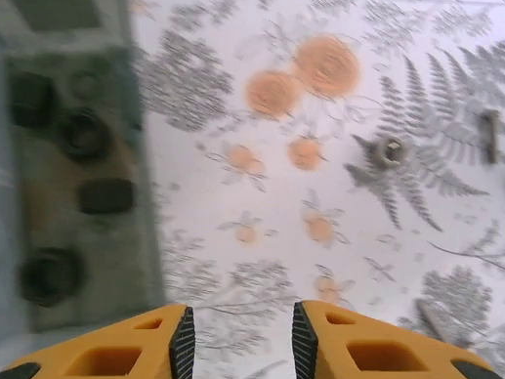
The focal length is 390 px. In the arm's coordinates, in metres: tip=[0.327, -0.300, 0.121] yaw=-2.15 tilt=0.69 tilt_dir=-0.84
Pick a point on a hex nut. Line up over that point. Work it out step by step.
Hex nut: at (52, 273)
Where the gripper would land: (200, 291)
Gap right in the picture ~ -0.069 m
Gap up in the picture ~ 0.011 m
Picture right, in the arm's axes = (cos(yaw), sin(yaw)) = (cos(-2.15), sin(-2.15)) = (-0.547, -0.837)
Picture up, in the arm's axes = (-sin(yaw), cos(yaw)) = (0.837, -0.547)
Move = gap right * picture right + gap up * picture up = -0.069 * (-0.547, -0.837) + 0.011 * (0.837, -0.547) = (0.047, 0.052) m
New position = tip + move = (0.327, -0.300) + (0.047, 0.052) = (0.374, -0.248) m
Length of the move = sqrt(0.047**2 + 0.052**2) = 0.070 m
Lined up before the move (within 0.02 m)? 0.070 >= 0.02, so no
